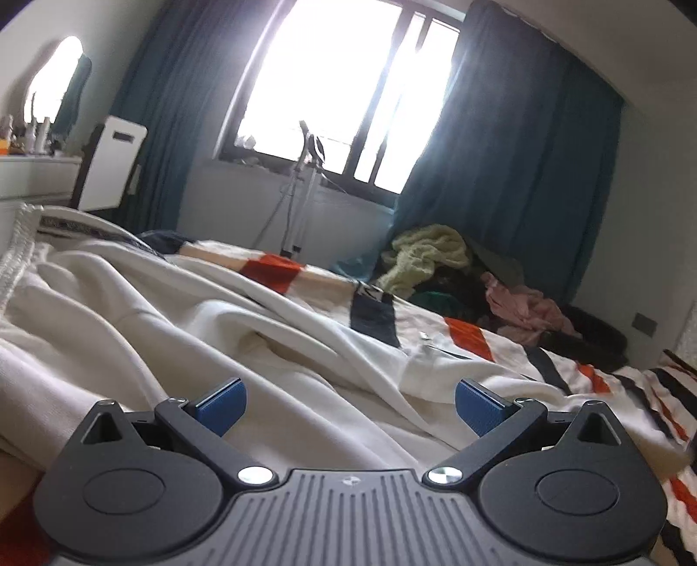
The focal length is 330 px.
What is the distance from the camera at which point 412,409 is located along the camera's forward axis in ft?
0.906

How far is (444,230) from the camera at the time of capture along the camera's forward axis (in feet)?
5.113

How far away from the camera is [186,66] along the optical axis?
1.321m

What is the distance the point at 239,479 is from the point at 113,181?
145.3cm

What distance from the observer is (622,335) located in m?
1.378

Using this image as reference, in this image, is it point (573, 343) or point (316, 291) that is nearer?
point (316, 291)

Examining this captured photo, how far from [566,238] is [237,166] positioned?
2.080 metres

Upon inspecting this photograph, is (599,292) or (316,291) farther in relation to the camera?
(599,292)

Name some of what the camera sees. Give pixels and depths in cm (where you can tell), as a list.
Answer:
- window (344, 87)
- white desk (39, 179)
- striped blanket (475, 340): 63.3 cm
- metal stand (301, 192): 157.2 cm
- cream garment (183, 344): 22.7 cm

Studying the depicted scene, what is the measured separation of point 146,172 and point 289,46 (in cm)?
116.8

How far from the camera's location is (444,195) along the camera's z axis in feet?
5.345

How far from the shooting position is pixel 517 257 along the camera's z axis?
1780mm

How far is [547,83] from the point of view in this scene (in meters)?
1.449

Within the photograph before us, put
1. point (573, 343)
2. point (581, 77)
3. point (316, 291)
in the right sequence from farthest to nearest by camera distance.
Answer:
point (581, 77) → point (573, 343) → point (316, 291)

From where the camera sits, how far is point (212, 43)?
1.297 m

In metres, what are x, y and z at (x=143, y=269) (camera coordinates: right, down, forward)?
(-0.240, -0.040, 0.309)

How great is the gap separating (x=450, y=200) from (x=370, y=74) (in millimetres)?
948

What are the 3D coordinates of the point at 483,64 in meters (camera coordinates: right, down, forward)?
(0.757, -1.420, 1.412)
